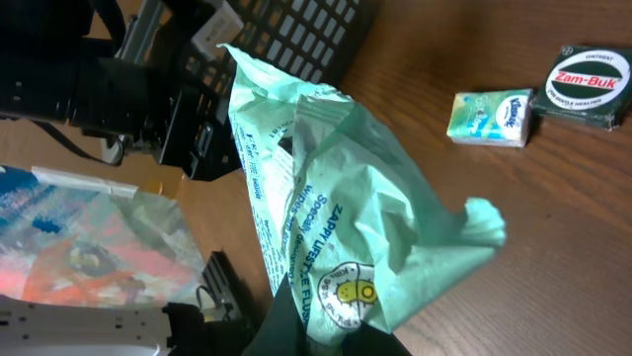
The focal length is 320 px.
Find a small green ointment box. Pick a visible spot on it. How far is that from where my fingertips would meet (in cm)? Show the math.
Where the fingertips would meet: pixel (312, 294), depth ≈ 9.5 cm
Small green ointment box: pixel (583, 95), depth ≈ 27.4 cm
Ahead = object depth - fingertip depth = 27.4 - 9.5 = 17.9 cm
Right of the fingertips ≈ 23.4 cm
Down from the fingertips ≈ -10.5 cm
Total distance = √(ahead² + right² + down²) = √(17.9² + 23.4² + (-10.5)²) = 31.3 cm
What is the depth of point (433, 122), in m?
0.401
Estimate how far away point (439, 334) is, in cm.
33.2
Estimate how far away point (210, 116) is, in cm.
24.3
